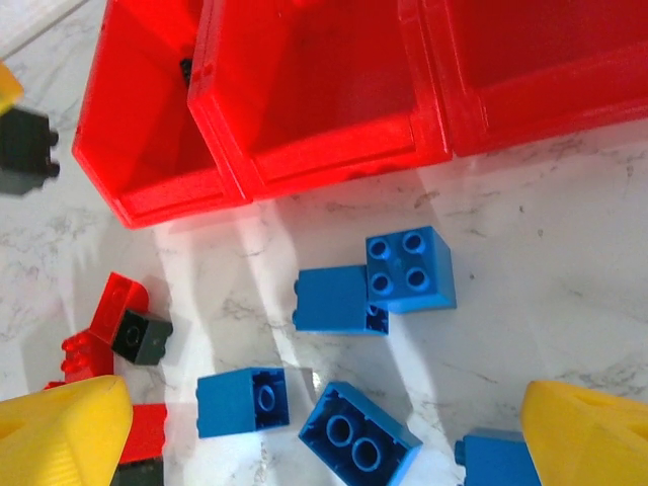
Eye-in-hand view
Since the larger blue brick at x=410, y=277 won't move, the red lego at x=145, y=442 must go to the right in the image to meet it.
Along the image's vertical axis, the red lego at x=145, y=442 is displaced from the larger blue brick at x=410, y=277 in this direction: down.
